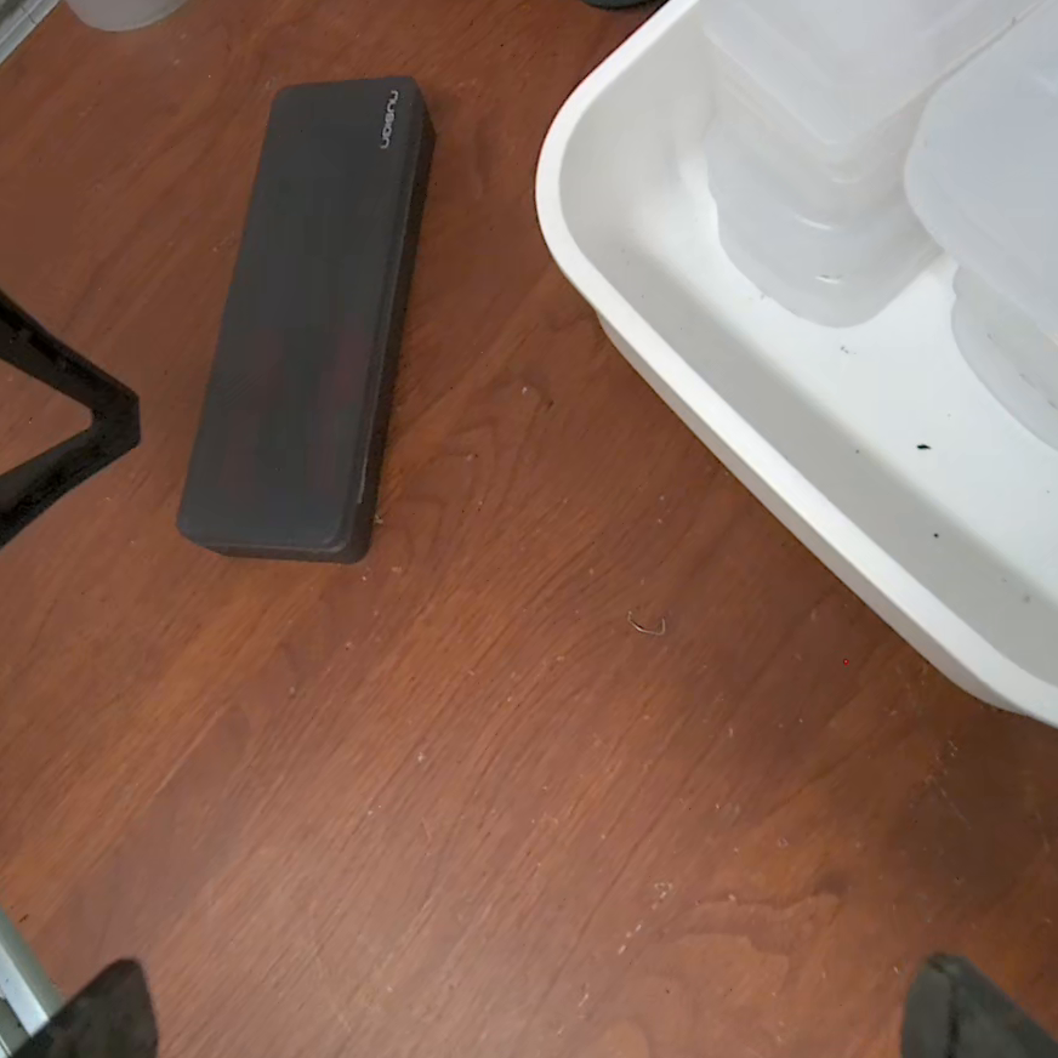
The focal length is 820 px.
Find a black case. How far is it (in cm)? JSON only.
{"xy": [299, 391], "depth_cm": 32.4}
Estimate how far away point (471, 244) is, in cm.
34.7
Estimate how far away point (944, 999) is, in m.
0.09
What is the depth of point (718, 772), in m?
0.27
